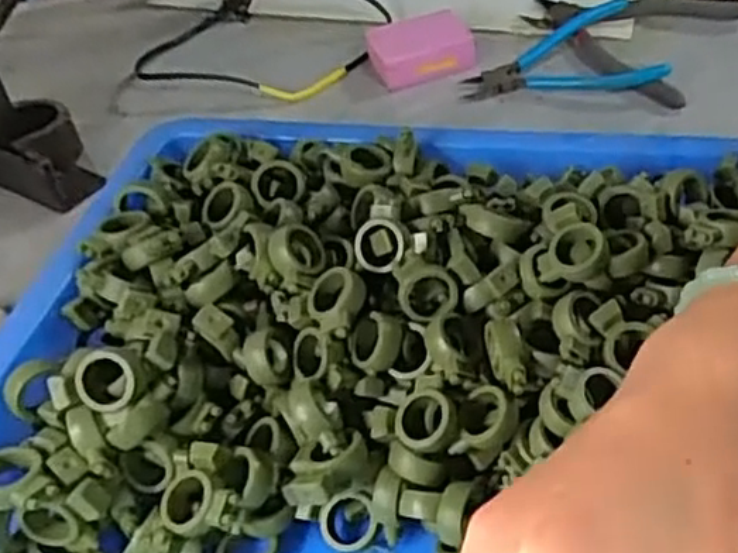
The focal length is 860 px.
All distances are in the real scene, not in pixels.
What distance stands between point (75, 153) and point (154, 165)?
18.4cm

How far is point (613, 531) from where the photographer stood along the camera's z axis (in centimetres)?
21.6

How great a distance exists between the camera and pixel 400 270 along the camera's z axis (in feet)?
1.290

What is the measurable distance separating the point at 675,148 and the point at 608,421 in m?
0.242

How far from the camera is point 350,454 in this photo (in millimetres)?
377

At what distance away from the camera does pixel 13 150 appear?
0.615 metres

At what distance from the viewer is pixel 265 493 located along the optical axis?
0.386 metres

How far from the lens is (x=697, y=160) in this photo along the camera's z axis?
0.430m

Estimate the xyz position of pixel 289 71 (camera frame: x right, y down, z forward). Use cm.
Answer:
(-5.7, -16.2, 70.1)

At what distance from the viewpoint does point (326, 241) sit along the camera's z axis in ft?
1.422

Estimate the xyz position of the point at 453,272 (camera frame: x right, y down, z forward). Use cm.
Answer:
(4.0, -0.2, 39.3)

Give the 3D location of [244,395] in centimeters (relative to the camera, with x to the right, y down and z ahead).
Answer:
(-5.4, 5.5, 41.9)

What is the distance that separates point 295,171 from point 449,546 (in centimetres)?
20.9

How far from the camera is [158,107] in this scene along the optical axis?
27.43 inches

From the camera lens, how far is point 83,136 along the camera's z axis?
2.248 ft

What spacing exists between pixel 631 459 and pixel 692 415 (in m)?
0.023

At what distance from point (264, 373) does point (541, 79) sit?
33.8cm

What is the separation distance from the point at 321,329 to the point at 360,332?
0.021 m
